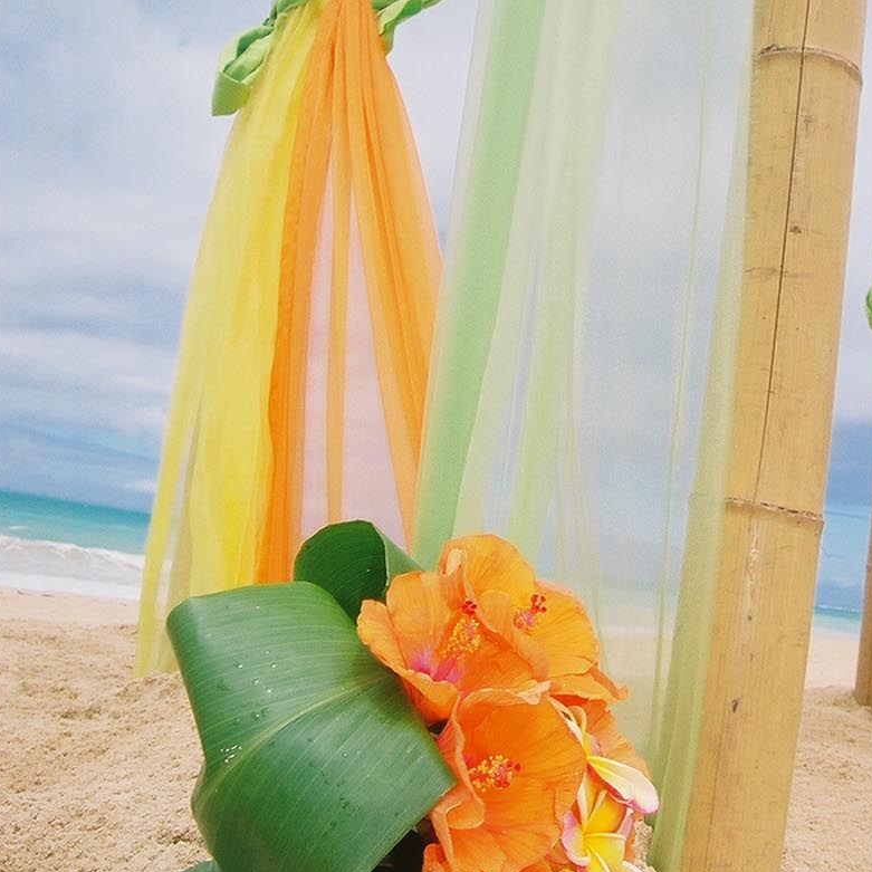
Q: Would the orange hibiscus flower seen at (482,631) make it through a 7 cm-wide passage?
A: No.
